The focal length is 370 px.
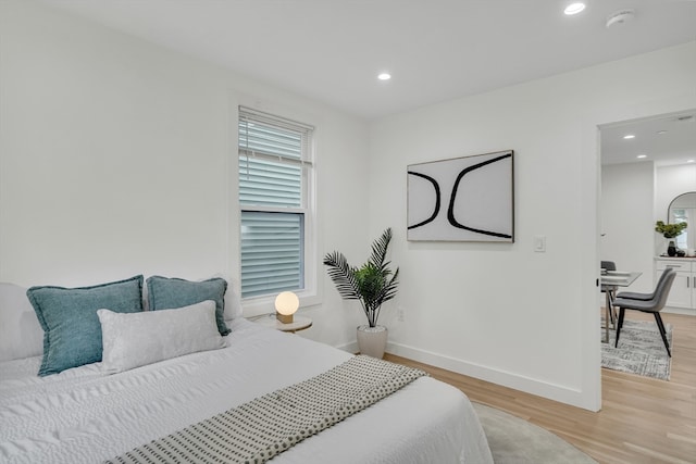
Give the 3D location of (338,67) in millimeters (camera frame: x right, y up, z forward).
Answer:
(-68, 1213, 2723)

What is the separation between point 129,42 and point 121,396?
6.78 feet

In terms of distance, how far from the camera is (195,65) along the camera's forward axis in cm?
260

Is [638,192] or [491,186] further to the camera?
[638,192]

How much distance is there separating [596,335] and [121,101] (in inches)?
139

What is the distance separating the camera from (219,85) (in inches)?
107

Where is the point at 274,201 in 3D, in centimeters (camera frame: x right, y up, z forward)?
(-64, 26, 320)

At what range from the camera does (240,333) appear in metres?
2.25

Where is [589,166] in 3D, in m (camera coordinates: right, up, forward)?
(1.75, 0.47, 2.66)

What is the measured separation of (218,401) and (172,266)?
4.32 ft

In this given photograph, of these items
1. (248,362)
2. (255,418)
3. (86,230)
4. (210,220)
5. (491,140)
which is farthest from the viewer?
(491,140)

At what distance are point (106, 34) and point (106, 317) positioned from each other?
66.1 inches

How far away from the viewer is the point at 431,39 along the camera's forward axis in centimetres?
230

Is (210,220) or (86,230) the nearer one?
(86,230)

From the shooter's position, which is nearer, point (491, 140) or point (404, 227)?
point (491, 140)

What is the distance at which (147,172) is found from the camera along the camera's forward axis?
2.36 m

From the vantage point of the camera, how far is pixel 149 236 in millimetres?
2354

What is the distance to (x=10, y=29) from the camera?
1.88 metres

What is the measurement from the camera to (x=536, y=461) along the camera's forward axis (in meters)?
2.03

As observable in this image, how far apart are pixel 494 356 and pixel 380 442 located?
2.34 meters

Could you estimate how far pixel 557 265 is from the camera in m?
2.82

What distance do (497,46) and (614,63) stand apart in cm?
92

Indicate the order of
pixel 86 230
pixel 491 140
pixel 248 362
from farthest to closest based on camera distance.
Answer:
pixel 491 140, pixel 86 230, pixel 248 362
